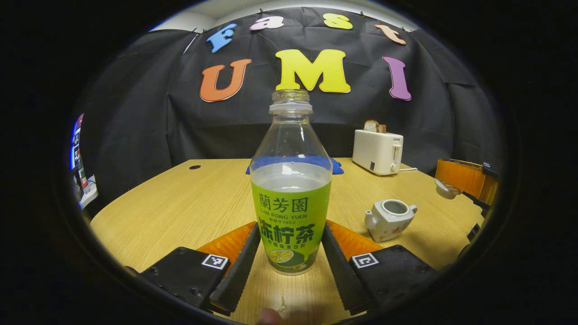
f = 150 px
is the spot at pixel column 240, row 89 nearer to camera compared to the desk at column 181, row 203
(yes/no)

no

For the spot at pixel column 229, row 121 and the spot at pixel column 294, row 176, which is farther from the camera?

spot at pixel column 229, row 121

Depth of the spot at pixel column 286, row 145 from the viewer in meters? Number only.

0.086

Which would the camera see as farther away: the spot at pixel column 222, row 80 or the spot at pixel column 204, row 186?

spot at pixel column 222, row 80

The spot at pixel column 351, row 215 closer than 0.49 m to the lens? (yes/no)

yes

